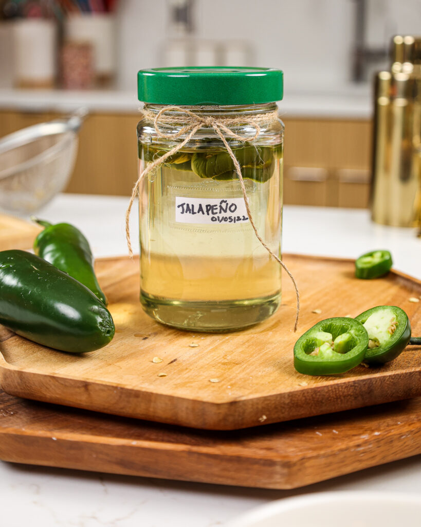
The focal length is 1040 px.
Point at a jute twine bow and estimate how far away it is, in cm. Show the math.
Location: (222, 133)
Endpoints: (168, 106), (297, 322)
Size in the image = √((297 - 168)² + (322 - 106)²) = 252 px
Physical size ≈ 12.4 cm
Distance from the camera = focal length · physical size / size in the image = 1040 · 12.4 / 252 = 51.2 cm
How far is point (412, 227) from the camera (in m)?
0.828
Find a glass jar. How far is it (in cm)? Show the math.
Location: (211, 200)
Endpoints: (208, 329), (211, 68)
Size in the image = √((211 - 208)² + (329 - 68)²) = 261 px
Physical size ≈ 13.4 cm
Distance from the camera = focal length · physical size / size in the image = 1040 · 13.4 / 261 = 53.4 cm
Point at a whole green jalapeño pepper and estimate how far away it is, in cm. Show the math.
Location: (68, 253)
Endpoints: (36, 218), (106, 304)
Size in the image = √((106 - 36)² + (304 - 218)²) = 111 px
Physical size ≈ 6.5 cm
Distance from the camera = focal length · physical size / size in the image = 1040 · 6.5 / 111 = 60.9 cm
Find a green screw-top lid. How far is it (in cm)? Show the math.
Location: (209, 85)
Endpoints: (137, 85), (282, 85)
Size in the image = 282 - 137 = 145 px
Physical size ≈ 7.1 cm
Distance from the camera = focal length · physical size / size in the image = 1040 · 7.1 / 145 = 50.9 cm
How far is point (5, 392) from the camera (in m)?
0.503
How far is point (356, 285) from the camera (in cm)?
64.0
